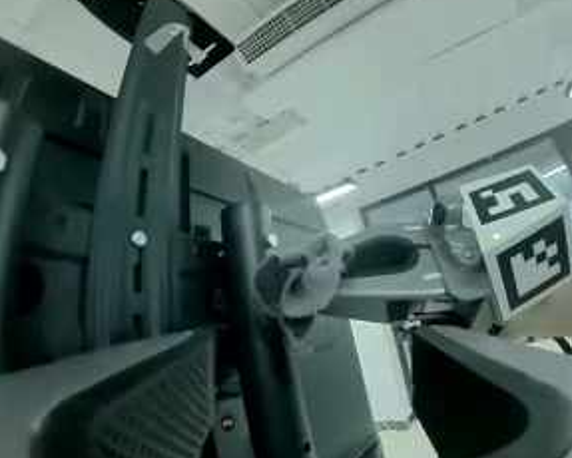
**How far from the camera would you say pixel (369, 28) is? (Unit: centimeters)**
It's about 124.0 cm away.

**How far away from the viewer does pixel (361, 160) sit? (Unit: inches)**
Close to 131.6 in.

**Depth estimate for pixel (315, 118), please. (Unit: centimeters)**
191.0 cm.

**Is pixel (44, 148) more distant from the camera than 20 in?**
no

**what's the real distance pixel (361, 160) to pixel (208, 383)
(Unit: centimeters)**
About 347.7 cm, straight-line.

